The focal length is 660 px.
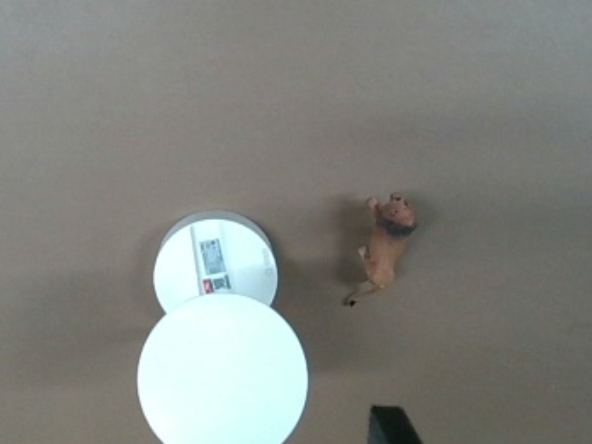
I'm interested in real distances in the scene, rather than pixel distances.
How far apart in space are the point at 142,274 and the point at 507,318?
14.76 inches

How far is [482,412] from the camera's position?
729 millimetres

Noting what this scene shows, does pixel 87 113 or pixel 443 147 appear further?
pixel 443 147

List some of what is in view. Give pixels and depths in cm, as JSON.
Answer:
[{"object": "white stand", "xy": [220, 358], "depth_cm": 45.5}]

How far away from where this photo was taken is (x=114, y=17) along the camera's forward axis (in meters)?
0.585

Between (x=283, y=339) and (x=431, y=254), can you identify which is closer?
(x=283, y=339)

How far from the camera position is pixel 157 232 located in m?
0.640

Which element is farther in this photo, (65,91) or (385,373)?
(385,373)

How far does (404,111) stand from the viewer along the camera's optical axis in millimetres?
641

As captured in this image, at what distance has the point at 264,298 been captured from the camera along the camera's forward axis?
63.7 cm

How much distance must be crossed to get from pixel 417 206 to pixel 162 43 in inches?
11.53

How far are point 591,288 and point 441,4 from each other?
0.326 m

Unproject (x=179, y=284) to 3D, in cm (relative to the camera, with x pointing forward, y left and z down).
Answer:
(62.0, 11.1, 5.9)

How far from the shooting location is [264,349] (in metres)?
0.461

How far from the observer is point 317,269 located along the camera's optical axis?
0.669 metres

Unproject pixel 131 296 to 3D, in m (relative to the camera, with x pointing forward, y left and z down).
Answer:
(0.652, 0.165, 0.075)

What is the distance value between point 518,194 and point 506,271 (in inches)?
3.10

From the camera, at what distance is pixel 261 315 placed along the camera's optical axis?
464mm
